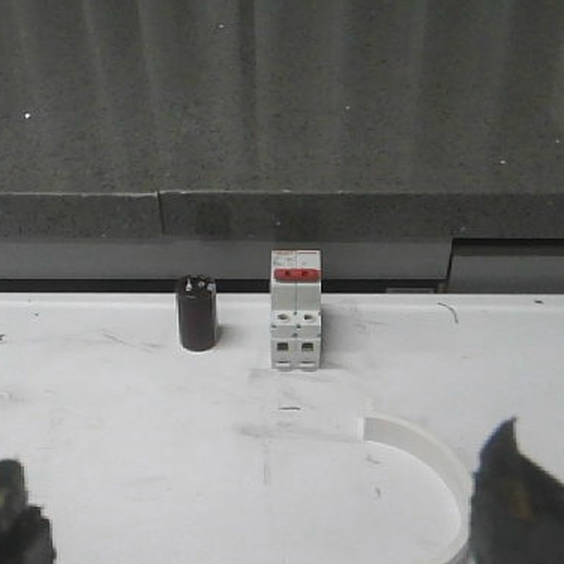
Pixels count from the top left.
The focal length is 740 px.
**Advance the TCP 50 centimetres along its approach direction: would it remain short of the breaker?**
no

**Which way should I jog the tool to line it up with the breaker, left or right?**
right

